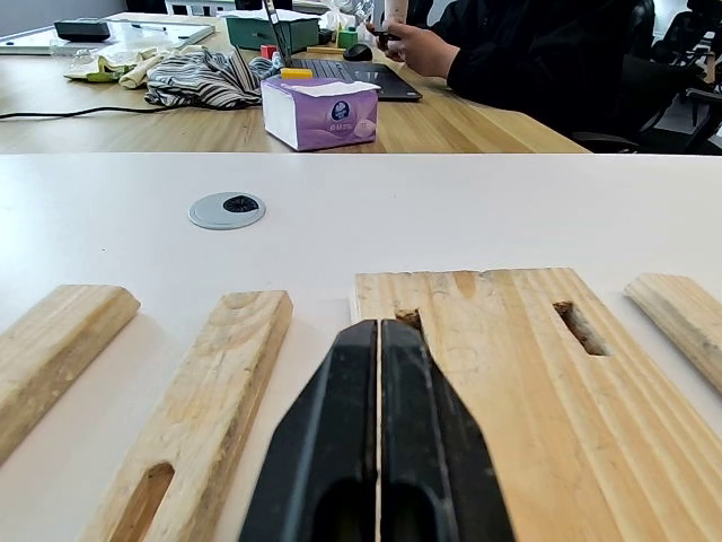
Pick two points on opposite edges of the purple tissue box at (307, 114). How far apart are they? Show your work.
True span ≈ 15.4 cm
Opposite edges: (263, 113), (377, 117)
Apparent span = √((377 − 263)² + (117 − 113)²) = 114 px
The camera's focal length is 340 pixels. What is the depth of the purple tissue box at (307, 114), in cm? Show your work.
Depth = focal length × true span / apparent span = 340 × 15.4 / 114 = 45.9 cm
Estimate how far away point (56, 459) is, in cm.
13.8
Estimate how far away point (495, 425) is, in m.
0.13
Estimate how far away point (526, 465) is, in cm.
12.3
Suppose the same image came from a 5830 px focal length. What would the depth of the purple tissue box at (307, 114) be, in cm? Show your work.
Depth = focal length × true span / apparent span = 5830 × 15.4 / 114 = 787.6 cm
